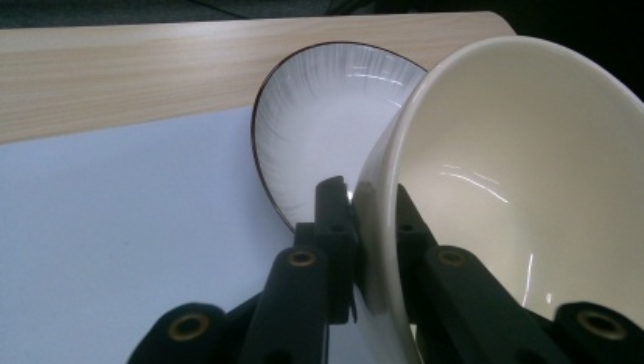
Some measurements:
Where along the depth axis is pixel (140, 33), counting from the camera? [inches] ~10.2 in
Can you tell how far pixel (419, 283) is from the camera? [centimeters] ~6.8 cm
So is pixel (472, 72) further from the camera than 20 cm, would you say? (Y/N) N
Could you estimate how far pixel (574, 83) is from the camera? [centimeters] ~9.9 cm
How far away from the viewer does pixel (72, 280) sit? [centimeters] ~16.0 cm
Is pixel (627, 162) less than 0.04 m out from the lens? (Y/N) N
